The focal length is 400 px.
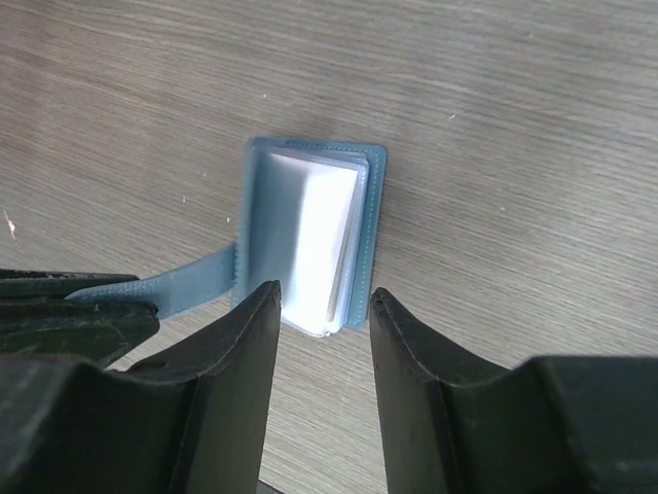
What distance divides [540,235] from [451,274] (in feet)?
0.157

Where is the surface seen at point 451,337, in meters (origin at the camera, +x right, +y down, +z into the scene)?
(0.068, 0.050, 0.224)

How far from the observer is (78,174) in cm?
28.5

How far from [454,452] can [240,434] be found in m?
0.049

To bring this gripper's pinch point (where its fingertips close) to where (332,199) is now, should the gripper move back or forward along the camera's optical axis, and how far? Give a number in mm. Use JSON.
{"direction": "forward", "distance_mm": 49}

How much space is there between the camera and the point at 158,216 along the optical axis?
27.0cm

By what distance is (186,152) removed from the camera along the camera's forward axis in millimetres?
255

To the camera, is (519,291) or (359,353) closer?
(519,291)

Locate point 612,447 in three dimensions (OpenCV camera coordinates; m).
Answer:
(0.021, 0.015, 0.030)

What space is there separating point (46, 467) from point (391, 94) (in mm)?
210

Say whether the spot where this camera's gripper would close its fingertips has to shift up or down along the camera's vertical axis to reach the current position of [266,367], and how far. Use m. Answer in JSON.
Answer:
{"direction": "down", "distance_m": 0.019}

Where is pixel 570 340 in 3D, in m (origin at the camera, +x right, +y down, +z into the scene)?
(0.123, 0.048, 0.205)

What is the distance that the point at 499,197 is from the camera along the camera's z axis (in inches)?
8.02

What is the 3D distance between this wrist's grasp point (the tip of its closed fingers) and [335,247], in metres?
0.059

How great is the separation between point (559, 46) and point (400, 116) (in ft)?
0.257

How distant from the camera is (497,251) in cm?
20.8

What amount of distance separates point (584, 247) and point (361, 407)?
15.4 cm

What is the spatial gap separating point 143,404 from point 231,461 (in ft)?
0.137

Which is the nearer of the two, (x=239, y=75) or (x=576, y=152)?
(x=576, y=152)

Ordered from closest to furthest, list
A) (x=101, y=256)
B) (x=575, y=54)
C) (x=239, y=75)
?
(x=575, y=54) < (x=239, y=75) < (x=101, y=256)

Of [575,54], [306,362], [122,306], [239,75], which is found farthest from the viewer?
[306,362]

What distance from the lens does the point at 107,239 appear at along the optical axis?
0.942ft

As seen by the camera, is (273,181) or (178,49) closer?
(273,181)

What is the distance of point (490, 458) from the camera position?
0.048m

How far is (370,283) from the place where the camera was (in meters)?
0.232

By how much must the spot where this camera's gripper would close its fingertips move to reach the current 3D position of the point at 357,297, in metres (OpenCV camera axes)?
(0.018, 0.012, 0.084)

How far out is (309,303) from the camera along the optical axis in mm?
209
